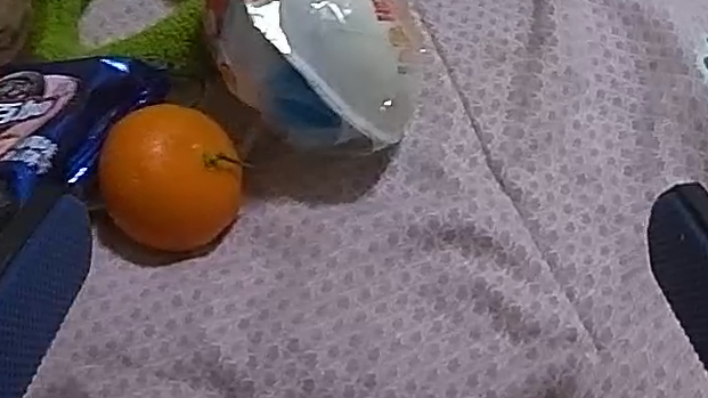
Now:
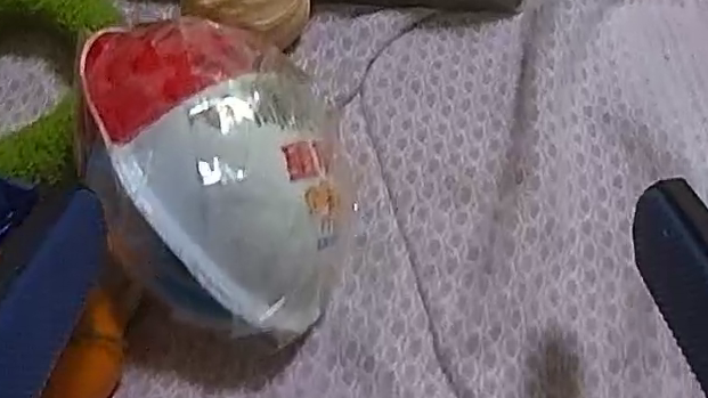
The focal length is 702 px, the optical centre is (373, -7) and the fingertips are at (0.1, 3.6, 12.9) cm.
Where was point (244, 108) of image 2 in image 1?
out of view
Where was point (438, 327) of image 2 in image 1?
[489, 147]
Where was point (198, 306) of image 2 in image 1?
[311, 121]
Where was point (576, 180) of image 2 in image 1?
[586, 45]
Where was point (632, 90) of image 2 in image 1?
out of view
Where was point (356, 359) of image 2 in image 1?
[429, 173]
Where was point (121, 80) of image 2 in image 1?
out of view
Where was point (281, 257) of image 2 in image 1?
[372, 76]
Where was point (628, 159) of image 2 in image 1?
[626, 28]
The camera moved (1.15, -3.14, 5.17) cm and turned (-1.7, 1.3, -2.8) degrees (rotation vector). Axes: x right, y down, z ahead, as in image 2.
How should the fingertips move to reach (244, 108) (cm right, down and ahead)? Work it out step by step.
Match in image 1: out of view, so can't triangulate
Depth ≈ 12.1 cm
Right of the camera = (x - centre x) · depth / focal length = (244 - 373) · 12.1 / 702 = -2.2 cm
Down from the camera = (y - centre y) · depth / focal length = (108 - (-7)) · 12.1 / 702 = 2.0 cm
Offset = (right, down, depth) - fingertips = (-2.2, 2.0, 12.1) - (0.1, 3.6, 12.9) = (-2.3, -1.6, -0.8) cm
Would the fingertips close on that exact spot? maybe
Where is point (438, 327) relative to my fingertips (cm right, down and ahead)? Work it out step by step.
Match in image 1: (489, 147)
Lens distortion: too large to triangulate
Depth ≈ 13.2 cm
Right of the camera ≈ 1.3 cm
Down from the camera ≈ 6.9 cm
Offset = (right, down, depth) - fingertips = (1.3, 6.9, 13.2) - (0.1, 3.6, 12.9) = (1.2, 3.3, 0.3) cm
Would the fingertips close on that exact spot? no
